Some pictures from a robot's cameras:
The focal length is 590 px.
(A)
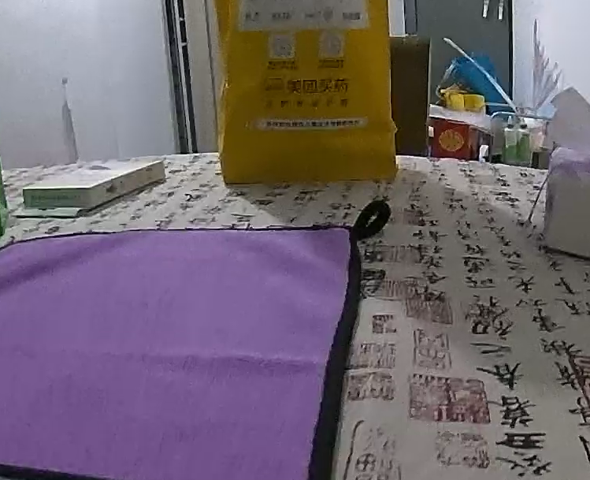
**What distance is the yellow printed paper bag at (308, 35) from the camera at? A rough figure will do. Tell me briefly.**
About 0.54 m from the camera.

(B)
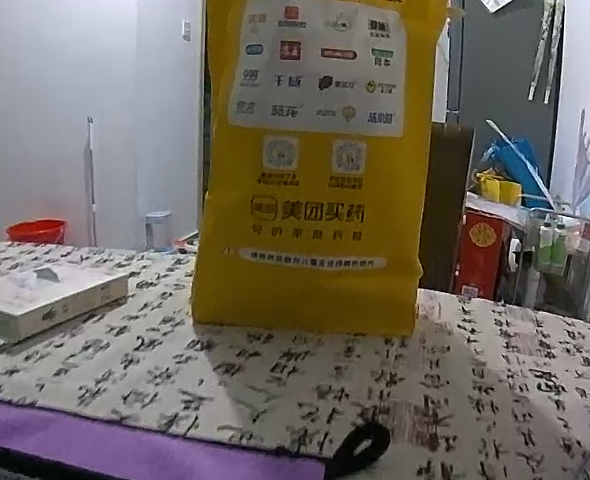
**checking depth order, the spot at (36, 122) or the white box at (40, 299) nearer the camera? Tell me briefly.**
The white box at (40, 299), by the look of it.

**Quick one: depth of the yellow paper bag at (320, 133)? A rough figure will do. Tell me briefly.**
0.40 m from the camera.

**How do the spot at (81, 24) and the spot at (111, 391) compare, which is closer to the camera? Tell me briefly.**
The spot at (111, 391) is nearer the lens.

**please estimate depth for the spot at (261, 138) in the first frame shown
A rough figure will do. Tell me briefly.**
I'd estimate 0.58 m.

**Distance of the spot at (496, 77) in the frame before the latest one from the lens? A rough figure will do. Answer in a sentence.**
The spot at (496, 77) in the frame before the latest one sits about 2.80 m away.

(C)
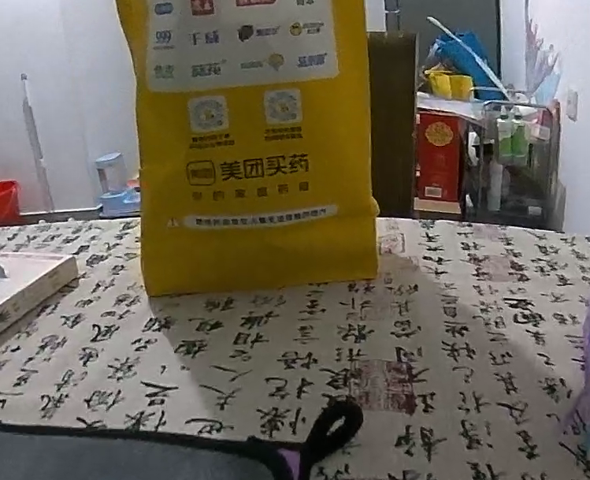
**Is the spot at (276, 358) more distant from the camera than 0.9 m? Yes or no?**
No

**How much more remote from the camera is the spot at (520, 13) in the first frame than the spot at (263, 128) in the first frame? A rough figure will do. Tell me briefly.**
Just about 2.00 m.

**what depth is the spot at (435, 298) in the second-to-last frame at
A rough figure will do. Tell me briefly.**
I'd estimate 0.57 m.

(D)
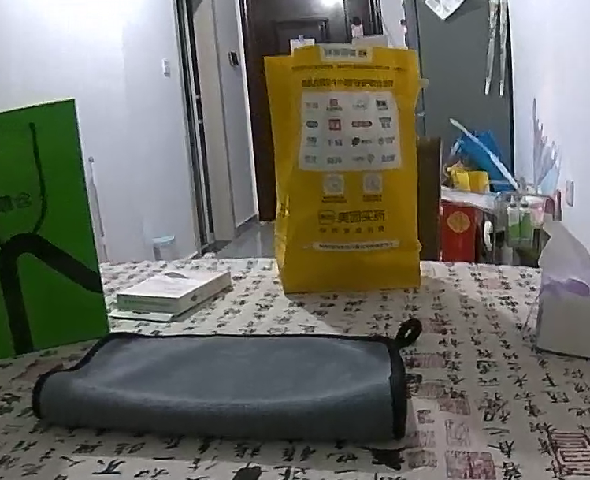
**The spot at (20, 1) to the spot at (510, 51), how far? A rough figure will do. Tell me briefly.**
My estimate is 2.70 m.

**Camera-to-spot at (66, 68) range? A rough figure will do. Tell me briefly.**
Looks like 2.98 m.

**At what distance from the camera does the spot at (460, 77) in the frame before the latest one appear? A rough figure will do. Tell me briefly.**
Approximately 2.35 m.

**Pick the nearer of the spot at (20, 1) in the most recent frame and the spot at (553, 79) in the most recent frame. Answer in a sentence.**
The spot at (553, 79) in the most recent frame is nearer.

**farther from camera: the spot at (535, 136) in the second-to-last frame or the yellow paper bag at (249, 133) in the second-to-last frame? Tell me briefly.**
The spot at (535, 136) in the second-to-last frame, by depth.

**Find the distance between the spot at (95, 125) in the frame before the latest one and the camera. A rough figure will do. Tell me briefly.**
It's 2.87 m away.

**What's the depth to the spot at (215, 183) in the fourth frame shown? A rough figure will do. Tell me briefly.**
Close to 4.35 m.

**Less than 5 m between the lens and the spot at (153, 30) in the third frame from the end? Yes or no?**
Yes

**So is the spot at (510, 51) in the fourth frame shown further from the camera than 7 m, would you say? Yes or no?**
No

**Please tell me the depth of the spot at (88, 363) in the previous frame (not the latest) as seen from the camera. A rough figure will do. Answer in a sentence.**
The spot at (88, 363) in the previous frame (not the latest) sits about 0.36 m away.

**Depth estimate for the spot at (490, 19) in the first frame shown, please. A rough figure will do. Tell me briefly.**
Somewhere near 2.82 m.

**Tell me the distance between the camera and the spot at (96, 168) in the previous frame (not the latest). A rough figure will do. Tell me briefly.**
It's 2.83 m away.

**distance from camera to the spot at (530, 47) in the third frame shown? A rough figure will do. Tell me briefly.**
2.09 m.

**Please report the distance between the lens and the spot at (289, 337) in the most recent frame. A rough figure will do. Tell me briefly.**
It's roughly 0.57 m from the lens.

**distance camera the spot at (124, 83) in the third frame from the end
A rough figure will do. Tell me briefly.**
Looks like 2.74 m.

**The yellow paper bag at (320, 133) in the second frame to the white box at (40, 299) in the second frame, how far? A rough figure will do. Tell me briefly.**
~0.25 m

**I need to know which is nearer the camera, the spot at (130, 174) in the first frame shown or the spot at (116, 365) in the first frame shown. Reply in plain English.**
The spot at (116, 365) in the first frame shown, by the look of it.

